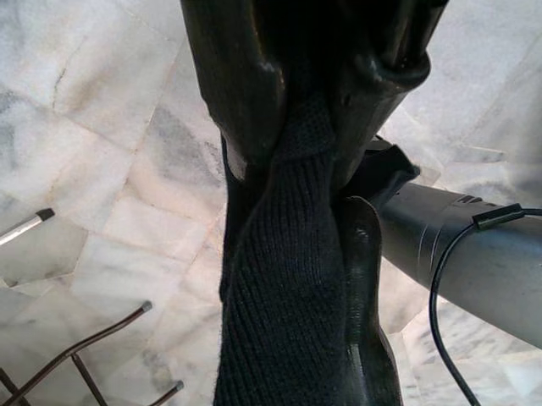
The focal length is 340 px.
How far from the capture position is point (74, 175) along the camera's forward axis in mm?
827

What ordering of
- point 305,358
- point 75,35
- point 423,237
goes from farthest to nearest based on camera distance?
point 75,35 → point 423,237 → point 305,358

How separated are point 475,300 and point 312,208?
23.7 cm

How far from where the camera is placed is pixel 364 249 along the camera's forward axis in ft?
0.256

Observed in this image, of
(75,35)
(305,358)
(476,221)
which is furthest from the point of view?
(75,35)

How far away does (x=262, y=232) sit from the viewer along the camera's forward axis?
0.062 m

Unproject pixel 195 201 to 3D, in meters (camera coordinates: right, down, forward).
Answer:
(-0.195, -0.018, 0.886)

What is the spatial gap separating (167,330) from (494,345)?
1199 mm

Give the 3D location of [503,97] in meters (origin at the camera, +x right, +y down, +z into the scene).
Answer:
(0.561, -0.267, 0.808)

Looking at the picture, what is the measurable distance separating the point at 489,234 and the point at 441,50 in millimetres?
675

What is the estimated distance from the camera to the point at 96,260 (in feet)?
3.109

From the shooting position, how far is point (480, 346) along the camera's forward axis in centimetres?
125.6

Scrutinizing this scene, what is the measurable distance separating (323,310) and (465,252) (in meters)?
0.222

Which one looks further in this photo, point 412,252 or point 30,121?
point 30,121

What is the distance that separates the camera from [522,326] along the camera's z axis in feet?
0.716

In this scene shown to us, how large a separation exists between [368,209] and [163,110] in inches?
30.28

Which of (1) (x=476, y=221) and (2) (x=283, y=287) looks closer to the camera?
(2) (x=283, y=287)

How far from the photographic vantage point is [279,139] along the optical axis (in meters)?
0.064

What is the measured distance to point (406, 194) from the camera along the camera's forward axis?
313 mm

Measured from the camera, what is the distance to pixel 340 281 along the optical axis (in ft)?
0.214

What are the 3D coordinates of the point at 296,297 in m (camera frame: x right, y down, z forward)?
(0.005, 0.016, 0.061)

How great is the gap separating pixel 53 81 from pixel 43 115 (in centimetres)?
8.3
